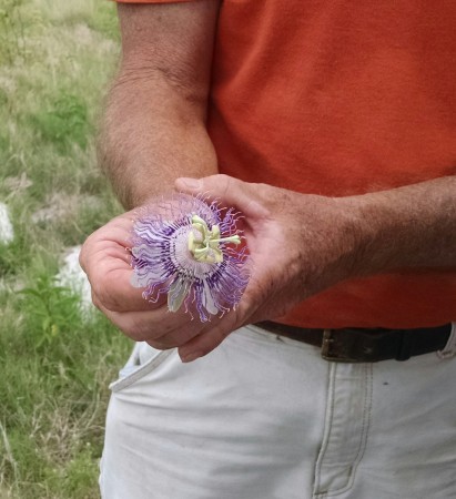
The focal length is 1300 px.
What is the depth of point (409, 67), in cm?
105.6
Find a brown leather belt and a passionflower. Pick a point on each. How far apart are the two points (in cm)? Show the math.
Brown leather belt: pixel (367, 340), depth: about 113.1 cm
Passionflower: pixel (190, 255), depth: about 82.9 cm
Offset across the image: about 16.4 cm
Depth offset = 113.1 - 82.9 = 30.2 cm
Distance = sqrt(offset across the image^2 + depth offset^2) = sqrt(16.4^2 + 30.2^2) = 34.4 cm
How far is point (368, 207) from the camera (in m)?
0.996
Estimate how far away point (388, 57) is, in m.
1.060
